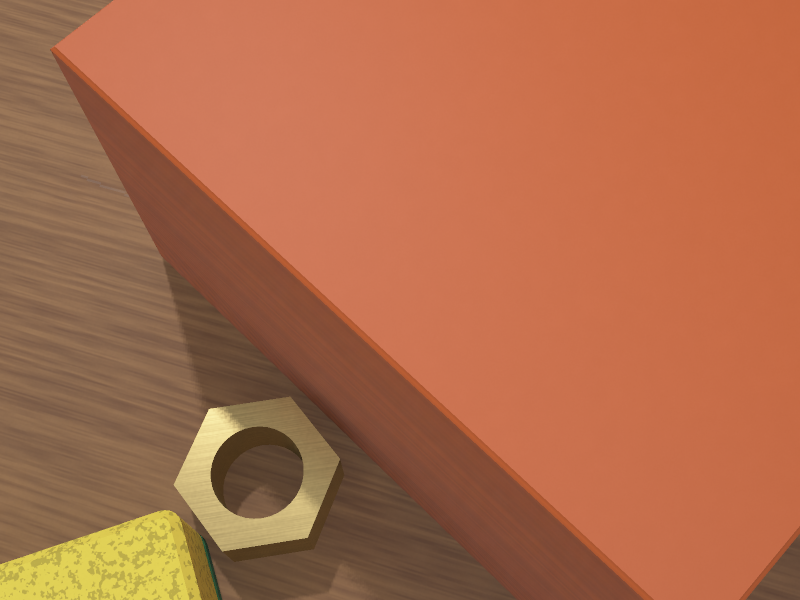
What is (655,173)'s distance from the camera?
173 mm

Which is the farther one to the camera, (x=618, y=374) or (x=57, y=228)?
(x=57, y=228)

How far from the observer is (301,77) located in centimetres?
18.1

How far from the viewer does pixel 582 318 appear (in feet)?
0.54

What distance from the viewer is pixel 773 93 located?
0.587 ft

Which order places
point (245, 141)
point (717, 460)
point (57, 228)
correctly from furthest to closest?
point (57, 228) > point (245, 141) > point (717, 460)

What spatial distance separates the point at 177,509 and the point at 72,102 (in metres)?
0.12

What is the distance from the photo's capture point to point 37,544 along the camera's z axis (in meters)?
0.24

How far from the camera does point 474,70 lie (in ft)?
0.59

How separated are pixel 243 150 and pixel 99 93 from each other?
28mm

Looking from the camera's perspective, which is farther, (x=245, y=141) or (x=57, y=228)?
(x=57, y=228)

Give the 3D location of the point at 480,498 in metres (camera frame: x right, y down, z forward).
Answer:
(0.014, 0.035, 0.184)

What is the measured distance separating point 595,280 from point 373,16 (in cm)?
6.2

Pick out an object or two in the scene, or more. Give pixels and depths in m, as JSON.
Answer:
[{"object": "nut", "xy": [242, 436], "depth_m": 0.238}]

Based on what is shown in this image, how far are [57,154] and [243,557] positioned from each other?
121 mm

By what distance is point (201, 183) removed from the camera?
173mm

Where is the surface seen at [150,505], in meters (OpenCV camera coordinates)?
(-0.059, 0.048, 0.244)

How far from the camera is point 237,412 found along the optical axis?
0.23 m
